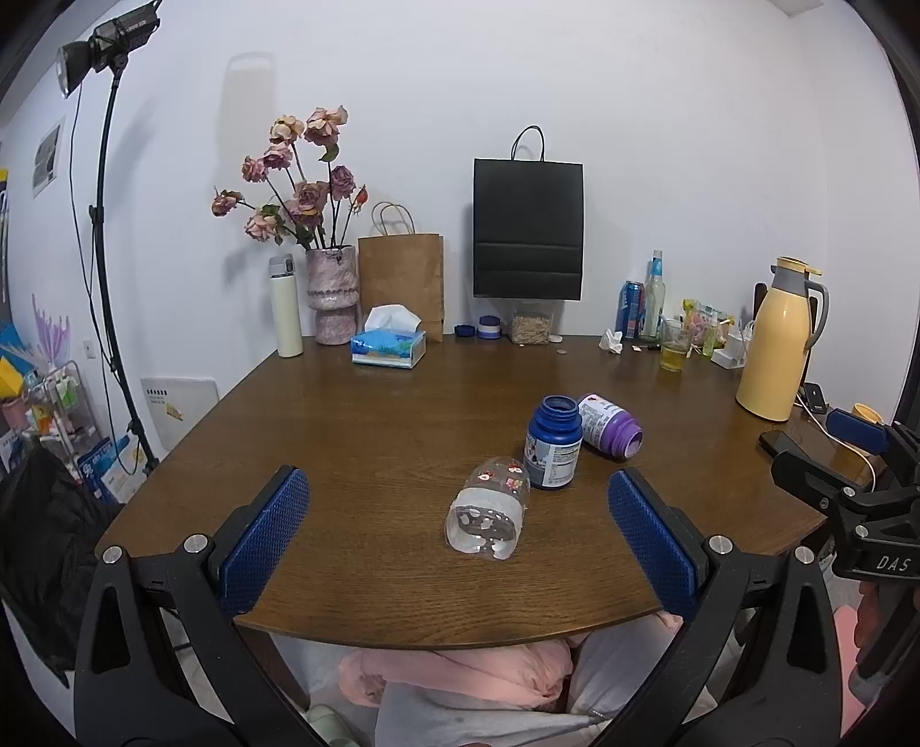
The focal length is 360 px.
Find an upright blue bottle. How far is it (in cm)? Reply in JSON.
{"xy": [551, 443], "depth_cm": 35.6}
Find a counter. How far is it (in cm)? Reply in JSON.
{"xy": [374, 437], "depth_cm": 47.8}
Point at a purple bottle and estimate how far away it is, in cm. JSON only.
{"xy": [610, 426], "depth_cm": 41.3}
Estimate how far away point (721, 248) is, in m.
0.86
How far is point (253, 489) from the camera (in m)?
0.35
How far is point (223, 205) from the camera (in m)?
0.62
